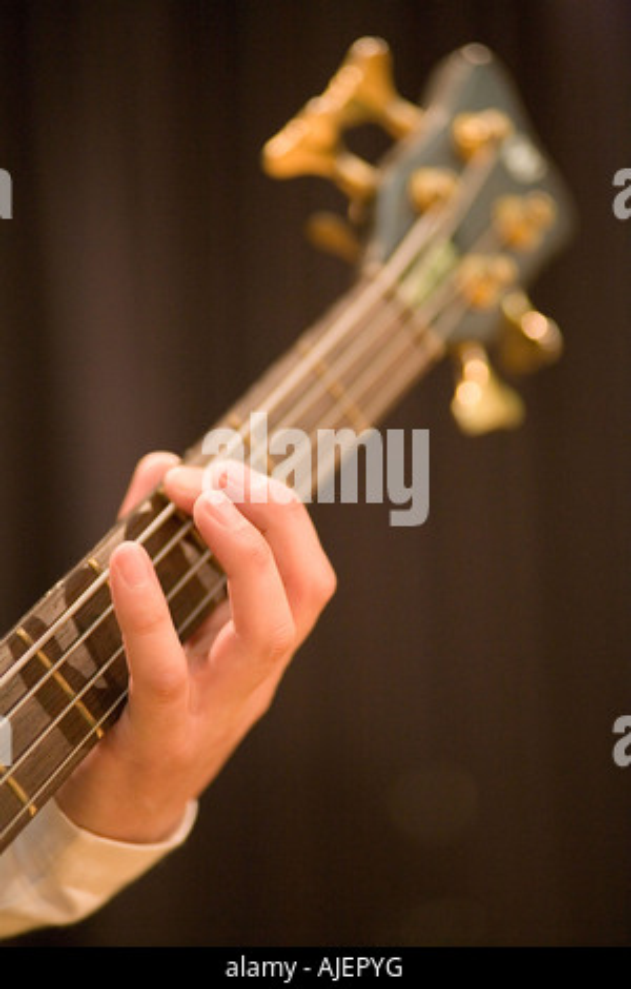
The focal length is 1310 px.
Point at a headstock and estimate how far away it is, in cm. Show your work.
Location: (440, 211)
Endpoints: (356, 43), (520, 417)
Apparent size = sqrt((520 - 356)^2 + (417 - 43)^2) = 408 px
True size ≈ 18.4 cm
Depth = focal length * true size / apparent size = 1310 * 18.4 / 408 = 59.1 cm
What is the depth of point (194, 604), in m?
0.481
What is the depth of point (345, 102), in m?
0.583
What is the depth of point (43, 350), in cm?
70.7
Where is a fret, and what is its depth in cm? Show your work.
Location: (337, 390)
Endpoints: (299, 341), (364, 428)
Apparent size = sqrt((364 - 299)^2 + (428 - 341)^2) = 109 px
True size ≈ 4.4 cm
Depth = focal length * true size / apparent size = 1310 * 4.4 / 109 = 52.9 cm
